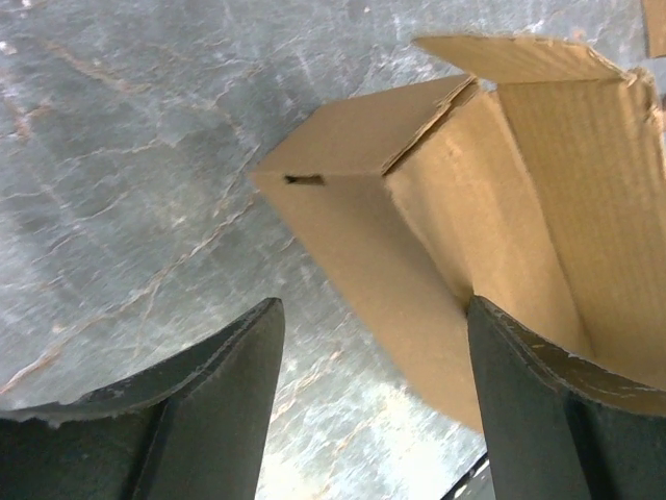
The spot at pixel 92,330 is at a depth of 7 inches.
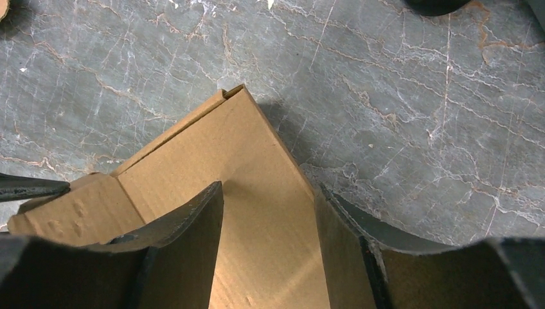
The spot at pixel 226,170 is at a depth of 6 inches.
